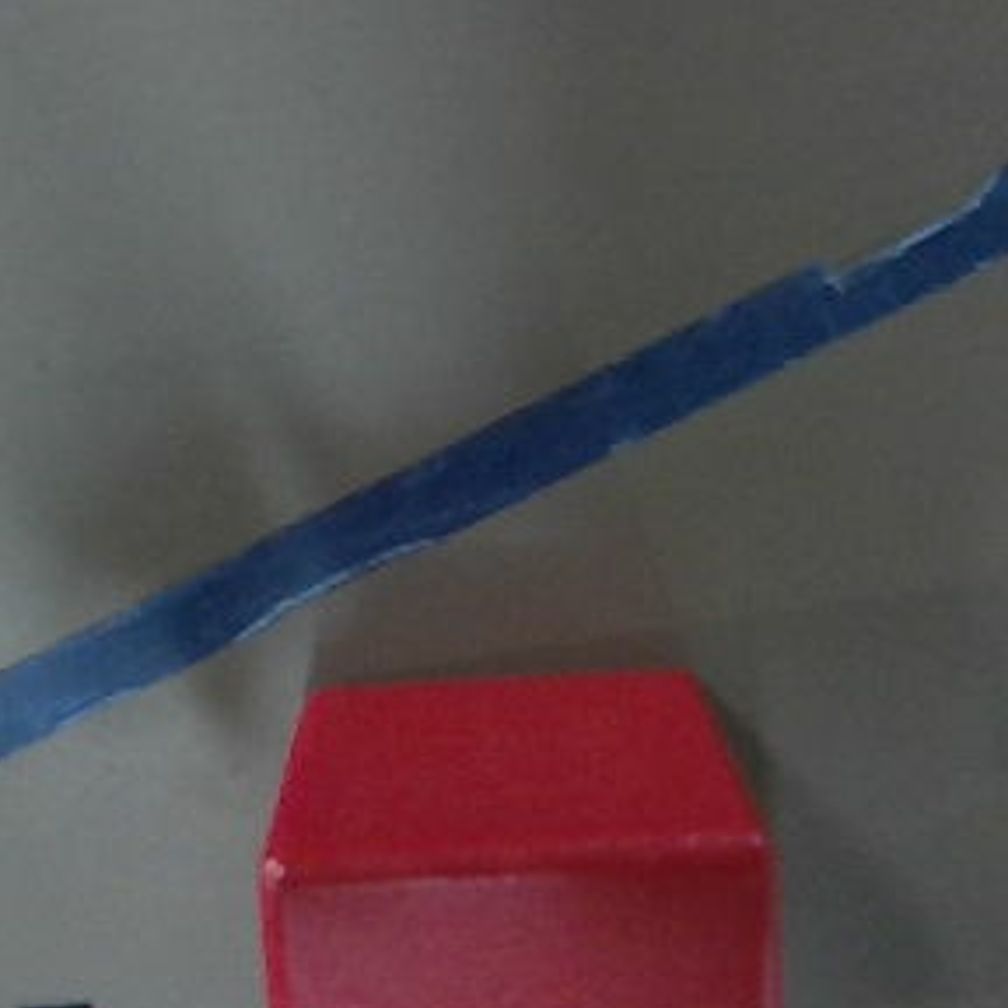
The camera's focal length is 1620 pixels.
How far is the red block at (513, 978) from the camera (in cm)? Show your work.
Real span ~ 4.7 cm
Edge pixels: (271, 978), (775, 978)
Apparent span = 775 - 271 = 504 px
Depth = focal length * real span / apparent span = 1620 * 4.7 / 504 = 15.1 cm
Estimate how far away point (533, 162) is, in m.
0.19
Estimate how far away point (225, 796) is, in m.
0.20
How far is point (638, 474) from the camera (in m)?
0.19
